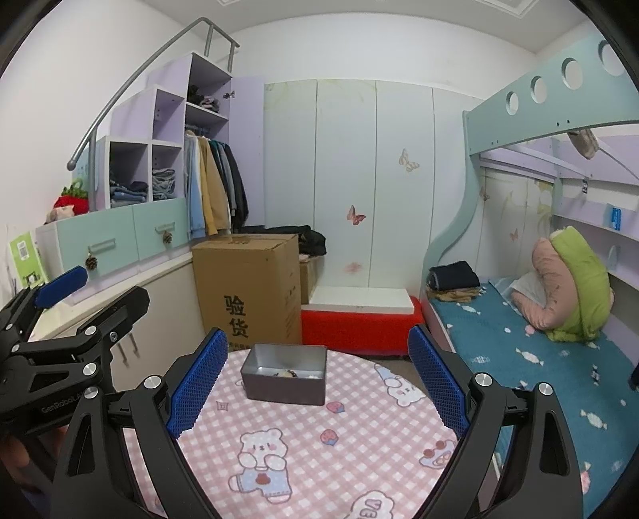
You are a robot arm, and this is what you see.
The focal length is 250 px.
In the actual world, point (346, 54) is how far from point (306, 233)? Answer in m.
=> 1.36
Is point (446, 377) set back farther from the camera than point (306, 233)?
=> no
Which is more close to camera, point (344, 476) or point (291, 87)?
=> point (344, 476)
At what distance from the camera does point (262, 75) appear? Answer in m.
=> 1.41
